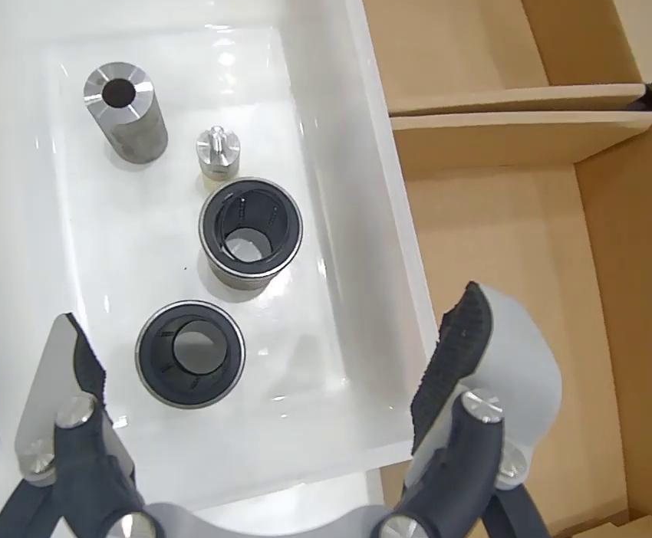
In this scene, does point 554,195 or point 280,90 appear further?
point 554,195

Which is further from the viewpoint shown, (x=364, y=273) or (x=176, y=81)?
(x=176, y=81)

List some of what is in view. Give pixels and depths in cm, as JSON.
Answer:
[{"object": "silver cylinder", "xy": [128, 109], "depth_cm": 19.4}, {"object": "small silver stud", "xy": [217, 150], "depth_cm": 20.1}]

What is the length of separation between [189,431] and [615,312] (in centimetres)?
33.3

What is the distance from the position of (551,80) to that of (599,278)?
169 mm

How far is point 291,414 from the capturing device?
0.792 feet

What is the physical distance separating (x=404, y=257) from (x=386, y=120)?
6.3 cm

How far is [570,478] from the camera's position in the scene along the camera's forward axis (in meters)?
0.281

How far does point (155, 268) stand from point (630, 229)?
1.133ft

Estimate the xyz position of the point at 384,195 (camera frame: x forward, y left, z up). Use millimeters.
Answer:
(175, -26, 34)

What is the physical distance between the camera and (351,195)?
21.8cm

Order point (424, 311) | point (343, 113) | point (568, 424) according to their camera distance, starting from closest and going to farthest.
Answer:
point (424, 311), point (343, 113), point (568, 424)

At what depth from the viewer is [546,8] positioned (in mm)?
314

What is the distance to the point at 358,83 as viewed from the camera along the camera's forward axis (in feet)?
0.596

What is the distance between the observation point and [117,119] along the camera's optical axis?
0.630ft

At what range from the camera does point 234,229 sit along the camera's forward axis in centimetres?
23.8

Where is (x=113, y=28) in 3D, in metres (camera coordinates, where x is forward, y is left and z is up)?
(0.243, 0.148, 0.168)

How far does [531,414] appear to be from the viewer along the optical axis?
0.083 m
